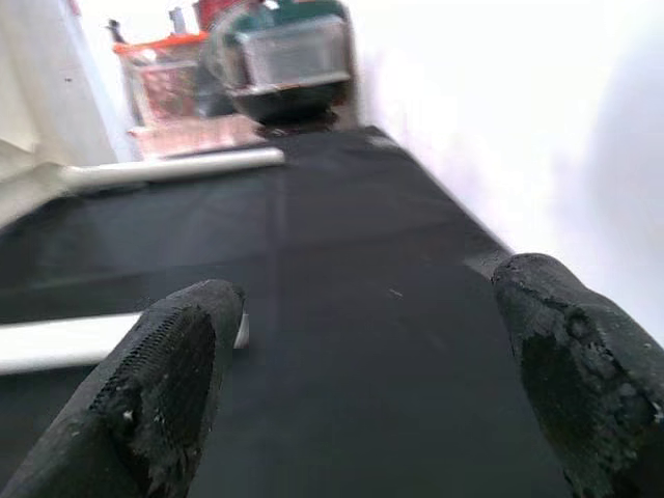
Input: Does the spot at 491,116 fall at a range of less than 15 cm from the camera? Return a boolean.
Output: false
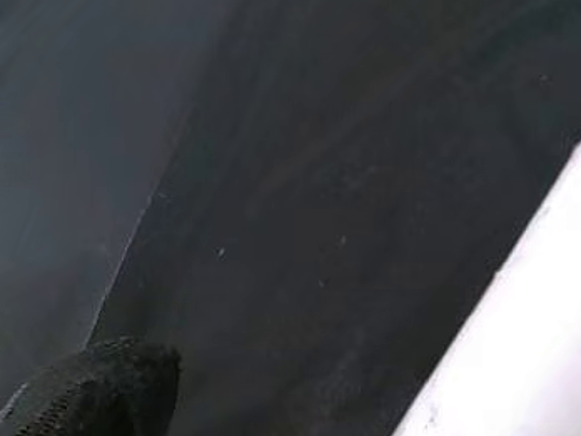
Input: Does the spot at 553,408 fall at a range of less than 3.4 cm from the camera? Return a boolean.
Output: false
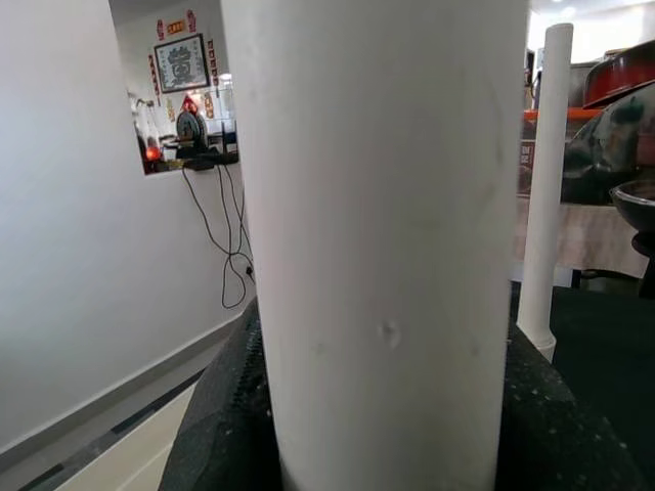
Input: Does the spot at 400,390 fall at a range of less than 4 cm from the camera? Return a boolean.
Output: false
